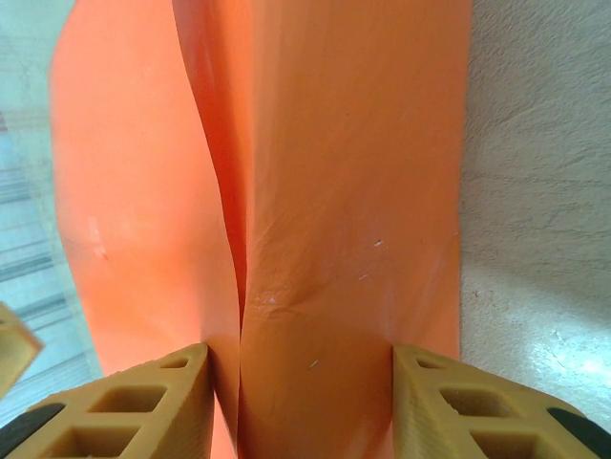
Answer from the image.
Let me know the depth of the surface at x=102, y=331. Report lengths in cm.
15.4 cm
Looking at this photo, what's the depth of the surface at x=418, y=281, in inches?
3.5 in
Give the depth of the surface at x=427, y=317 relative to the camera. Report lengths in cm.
9.8 cm
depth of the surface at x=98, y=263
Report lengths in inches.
5.4 in
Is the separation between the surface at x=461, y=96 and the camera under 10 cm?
yes
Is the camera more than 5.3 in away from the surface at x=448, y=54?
no
